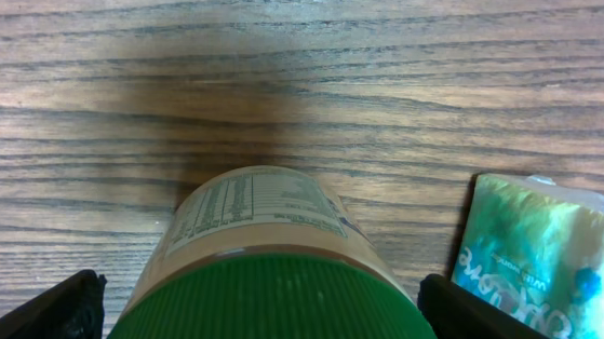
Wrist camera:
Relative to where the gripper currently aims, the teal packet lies seven centimetres to the right and one centimetre up.
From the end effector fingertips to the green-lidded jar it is five centimetres.
